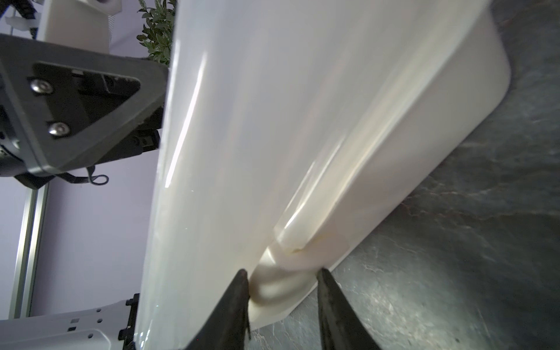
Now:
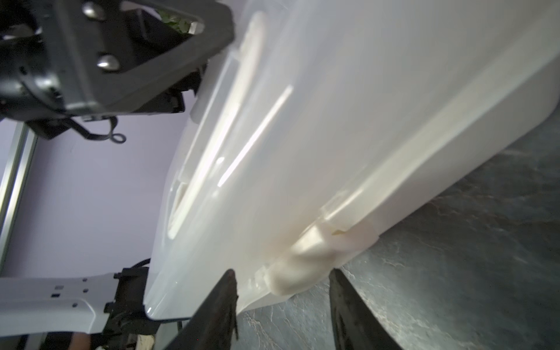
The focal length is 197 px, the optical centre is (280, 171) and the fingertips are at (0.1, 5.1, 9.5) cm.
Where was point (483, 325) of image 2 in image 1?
[459, 331]
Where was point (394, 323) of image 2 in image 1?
[379, 332]
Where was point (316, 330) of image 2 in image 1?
[312, 343]
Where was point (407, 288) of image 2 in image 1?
[388, 294]
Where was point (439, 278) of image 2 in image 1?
[416, 282]
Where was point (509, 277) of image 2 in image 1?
[479, 277]
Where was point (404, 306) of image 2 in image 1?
[386, 314]
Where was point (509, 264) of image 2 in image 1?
[477, 263]
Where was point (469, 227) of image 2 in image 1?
[438, 227]
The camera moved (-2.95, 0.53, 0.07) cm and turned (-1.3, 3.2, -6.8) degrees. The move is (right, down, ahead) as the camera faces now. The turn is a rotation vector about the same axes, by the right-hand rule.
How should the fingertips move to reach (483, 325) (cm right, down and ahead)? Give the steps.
In image 1: (459, 331)
Lens distortion: small
Corrected for the turn = (459, 331) rotated by (1.3, -3.2, 6.8) degrees = (419, 335)
Shift in x = 419 - 483 = -64 px
Pixels from centre = 419 - 280 = 139 px
Depth = (focal length * move right - pixels from centre * move ahead) / shift = (197 * (-2.95) - 139 * 0.07) / (-64) = (-581.15 - 9.73) / (-64) = -590.88 / (-64) = 9.2 cm
Right of the camera ~ 9.6 cm
Down from the camera ~ 6.8 cm
Offset = (right, down, depth) - fingertips = (9.6, 6.8, 9.2) - (0.1, 5.1, 9.5) = (9.5, 1.7, -0.3) cm
Would the fingertips close on that exact spot? no
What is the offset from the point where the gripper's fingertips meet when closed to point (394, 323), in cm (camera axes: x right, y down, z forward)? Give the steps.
In image 1: (379, 332)
Lens distortion: small
Corrected for the turn = (379, 332) rotated by (1.3, -3.2, 6.8) degrees = (345, 331)
Shift in x = 345 - 394 = -49 px
Pixels from centre = 345 - 280 = 65 px
Depth = (focal length * move right - pixels from centre * move ahead) / shift = (197 * (-2.95) - 65 * 0.07) / (-49) = (-581.15 - 4.55) / (-49) = -585.7 / (-49) = 12.0 cm
Right of the camera ~ 7.0 cm
Down from the camera ~ 8.7 cm
Offset = (right, down, depth) - fingertips = (7.0, 8.7, 12.0) - (0.1, 5.1, 9.5) = (6.9, 3.6, 2.5) cm
Would the fingertips close on that exact spot? no
